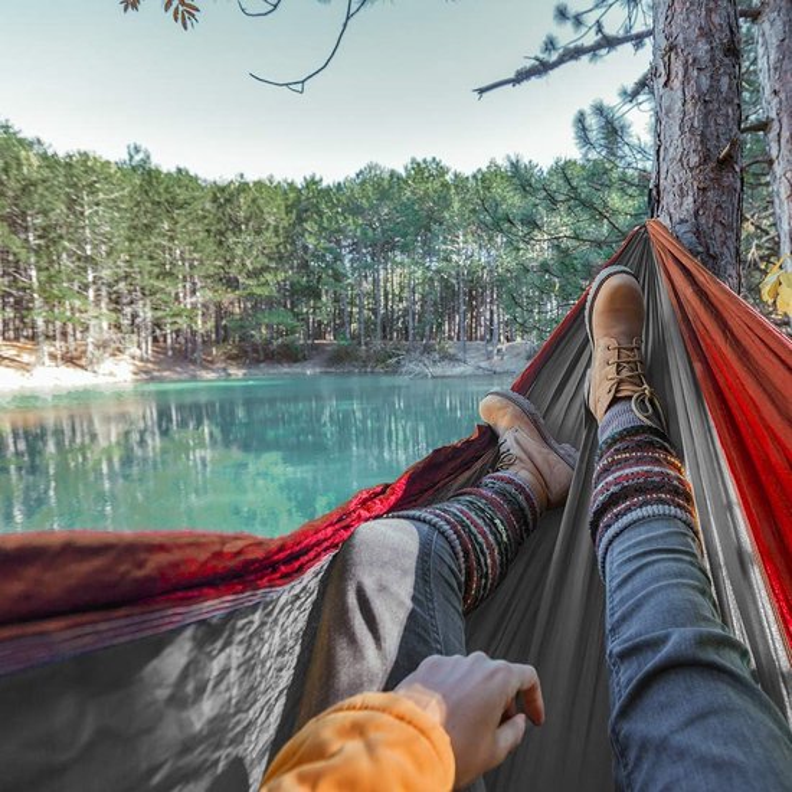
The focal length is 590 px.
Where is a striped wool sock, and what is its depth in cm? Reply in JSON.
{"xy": [635, 478], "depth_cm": 71.9}
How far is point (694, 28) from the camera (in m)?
1.064
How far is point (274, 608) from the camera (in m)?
0.565
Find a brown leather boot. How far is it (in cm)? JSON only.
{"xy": [618, 347], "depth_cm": 95.1}
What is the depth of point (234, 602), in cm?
53.5
